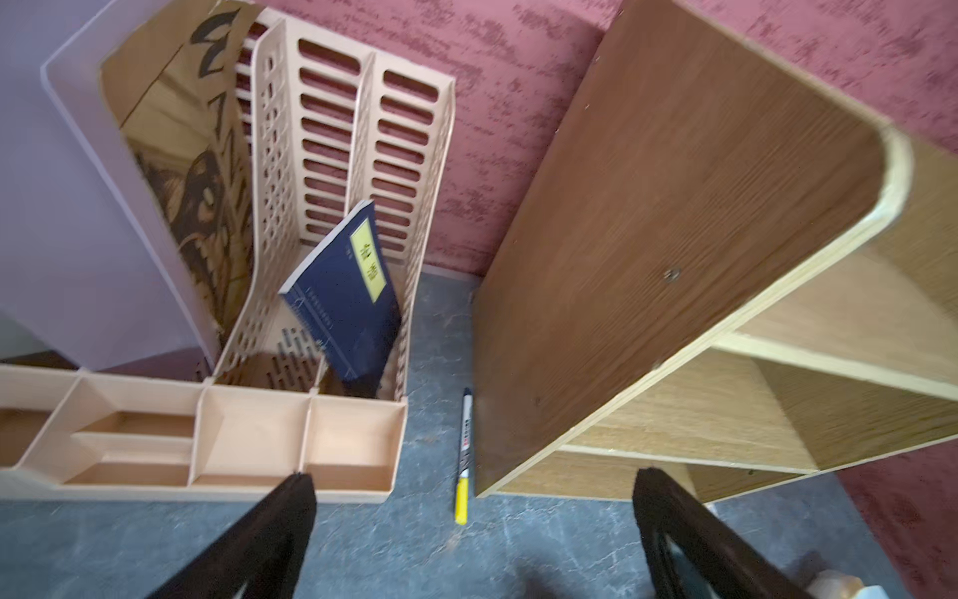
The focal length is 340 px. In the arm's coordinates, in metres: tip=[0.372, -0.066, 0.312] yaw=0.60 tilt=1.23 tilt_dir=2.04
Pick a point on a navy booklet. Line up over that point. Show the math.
Navy booklet: at (337, 292)
Going straight down, the gripper lands at: (366, 582)
Error right in the image ≈ -0.081 m
Error up in the image ≈ 0.196 m
Image right, in the arm's axes = (cos(yaw), sin(yaw)) = (cos(0.60), sin(0.60)) = (0.825, 0.565)
Image up, in the arm's axes = (-sin(yaw), cos(yaw)) = (-0.565, 0.825)
Move = error right · image right + error up · image up = -0.081 · (0.825, 0.565) + 0.196 · (-0.565, 0.825) = (-0.178, 0.116) m
Goal = tip + move = (0.372, -0.066) + (-0.178, 0.116) = (0.194, 0.050) m
Distance to move = √((-0.178)² + 0.116²) = 0.212 m
Lined up already (within 0.02 m)? 0.212 ≥ 0.02, so no
